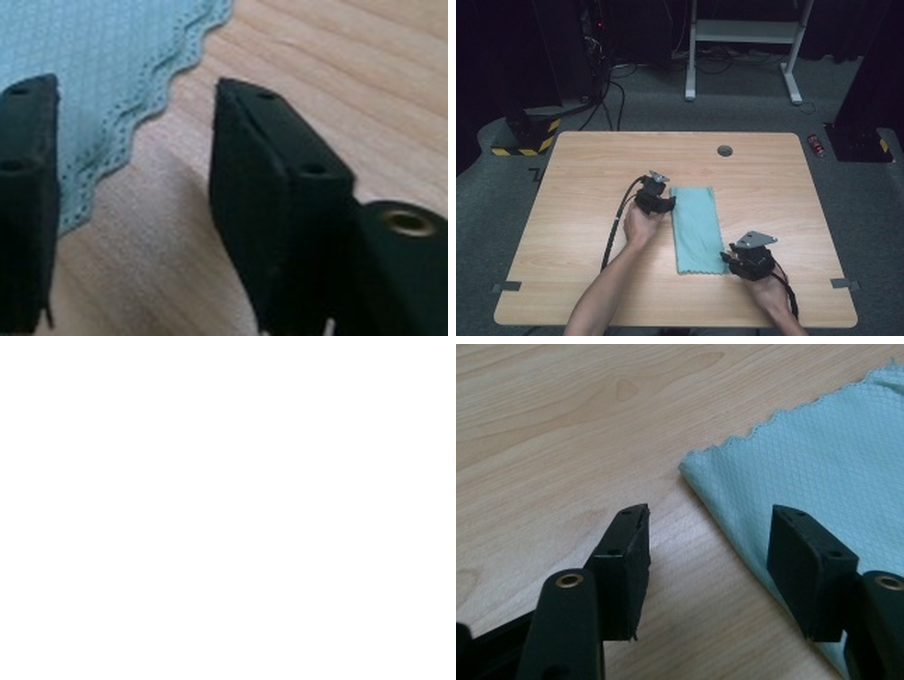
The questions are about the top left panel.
How far from the camera would you say pixel (338, 142) is? -> 5.0 in.
Does pixel (256, 259) lie farther from the camera than pixel (351, 93)? -> No.
Between pixel (262, 210) and pixel (115, 320), which is further from where the shot was taken? -> Pixel (115, 320).
